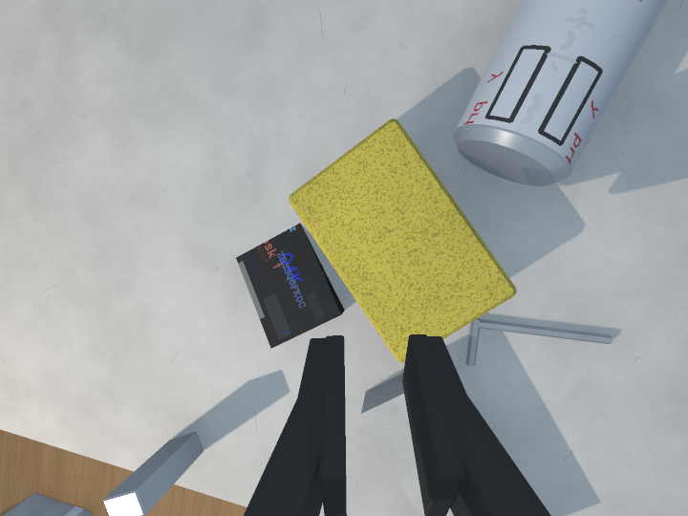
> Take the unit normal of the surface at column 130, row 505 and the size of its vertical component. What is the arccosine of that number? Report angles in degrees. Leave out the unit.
0
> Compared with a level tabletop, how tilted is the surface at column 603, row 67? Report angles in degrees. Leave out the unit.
26
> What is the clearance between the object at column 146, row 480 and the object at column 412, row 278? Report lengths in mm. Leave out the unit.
141
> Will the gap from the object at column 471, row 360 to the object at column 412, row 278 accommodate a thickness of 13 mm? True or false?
False
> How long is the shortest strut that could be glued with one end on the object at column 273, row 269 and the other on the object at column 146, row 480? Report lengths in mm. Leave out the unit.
82
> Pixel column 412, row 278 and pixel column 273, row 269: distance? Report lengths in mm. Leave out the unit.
84
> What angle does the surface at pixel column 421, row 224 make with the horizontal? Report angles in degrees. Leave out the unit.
0
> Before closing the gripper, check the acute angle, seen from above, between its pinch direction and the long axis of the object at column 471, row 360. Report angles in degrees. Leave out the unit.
6
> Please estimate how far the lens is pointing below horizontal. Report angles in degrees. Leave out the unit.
80
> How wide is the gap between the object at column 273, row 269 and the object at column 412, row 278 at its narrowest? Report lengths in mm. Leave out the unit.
7
